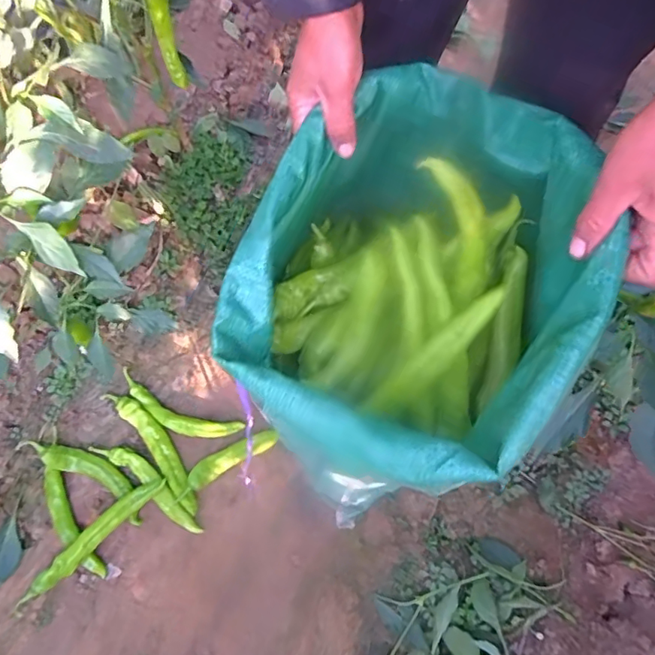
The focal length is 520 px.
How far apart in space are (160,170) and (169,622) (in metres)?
0.869

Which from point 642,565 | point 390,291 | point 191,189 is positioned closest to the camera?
point 390,291

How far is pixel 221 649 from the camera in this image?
830mm

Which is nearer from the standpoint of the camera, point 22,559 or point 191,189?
point 22,559

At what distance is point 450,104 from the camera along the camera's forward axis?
516 mm

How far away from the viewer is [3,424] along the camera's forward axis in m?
0.956

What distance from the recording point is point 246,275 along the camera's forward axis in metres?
0.485

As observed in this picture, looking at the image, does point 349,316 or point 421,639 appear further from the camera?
point 421,639

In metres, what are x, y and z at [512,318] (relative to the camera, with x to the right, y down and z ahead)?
(0.203, -0.009, 0.575)

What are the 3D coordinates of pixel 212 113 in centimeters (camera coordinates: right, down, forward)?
(-26.0, -48.4, 118.8)

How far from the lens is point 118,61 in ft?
2.115

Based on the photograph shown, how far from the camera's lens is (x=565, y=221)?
1.529 feet

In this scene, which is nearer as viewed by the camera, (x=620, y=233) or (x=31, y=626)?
(x=620, y=233)

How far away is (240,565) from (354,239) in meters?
0.579

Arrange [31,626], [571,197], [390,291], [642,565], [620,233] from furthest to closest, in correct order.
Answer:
[31,626]
[642,565]
[390,291]
[571,197]
[620,233]

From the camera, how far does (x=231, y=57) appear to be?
1.254 metres

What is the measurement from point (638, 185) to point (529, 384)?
16.5 centimetres

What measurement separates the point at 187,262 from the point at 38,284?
0.469 metres

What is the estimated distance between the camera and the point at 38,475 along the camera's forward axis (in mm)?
937

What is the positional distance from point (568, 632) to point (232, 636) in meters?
0.507

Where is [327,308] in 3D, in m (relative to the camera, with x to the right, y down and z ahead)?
(0.000, -0.021, 0.588)

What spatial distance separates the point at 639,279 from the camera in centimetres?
40.5

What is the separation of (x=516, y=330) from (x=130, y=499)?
2.266ft
